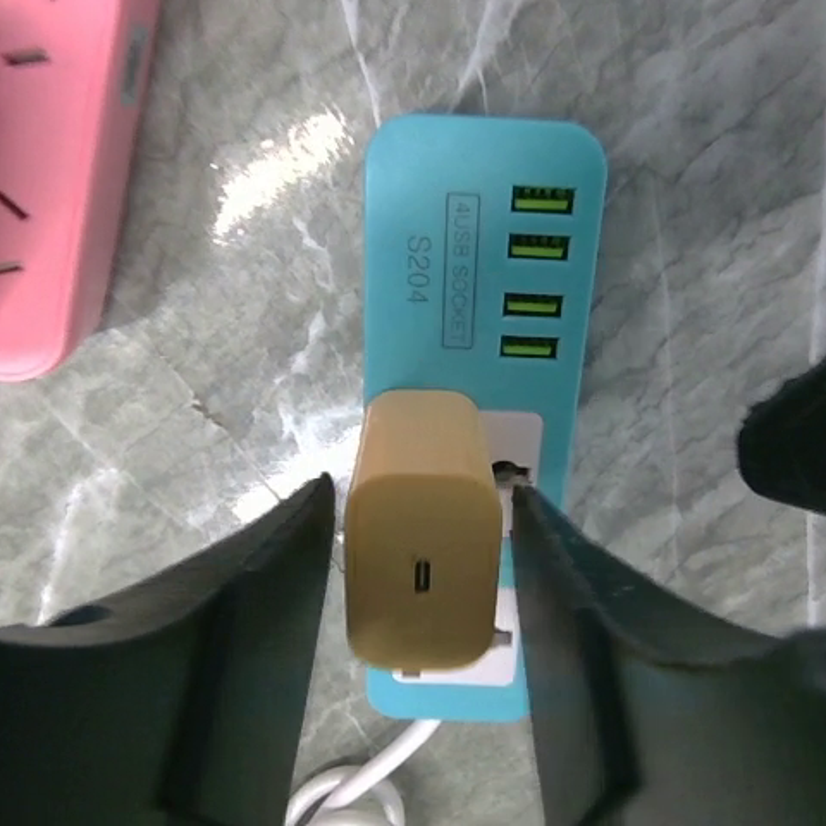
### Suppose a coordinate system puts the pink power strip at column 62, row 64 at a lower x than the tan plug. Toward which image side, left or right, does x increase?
Right.

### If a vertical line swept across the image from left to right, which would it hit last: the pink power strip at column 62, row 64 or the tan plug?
The tan plug.

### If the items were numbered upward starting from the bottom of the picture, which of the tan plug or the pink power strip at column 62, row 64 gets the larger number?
The pink power strip.

